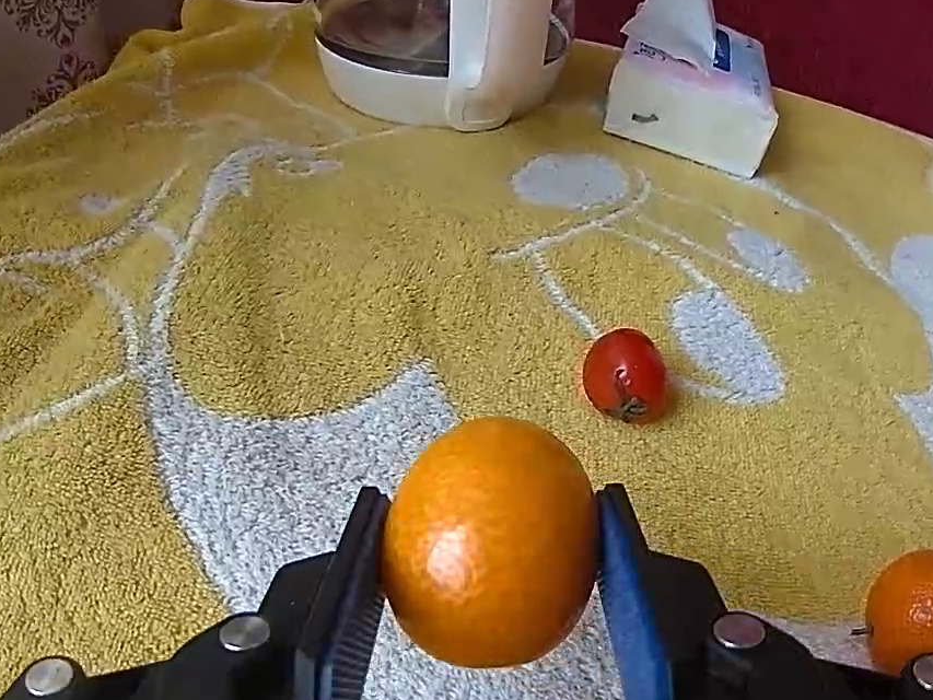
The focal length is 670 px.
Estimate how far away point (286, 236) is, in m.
0.257
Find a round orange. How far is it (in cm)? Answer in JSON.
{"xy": [487, 540], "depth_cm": 9.9}
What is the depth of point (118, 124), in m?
0.305
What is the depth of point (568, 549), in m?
0.104
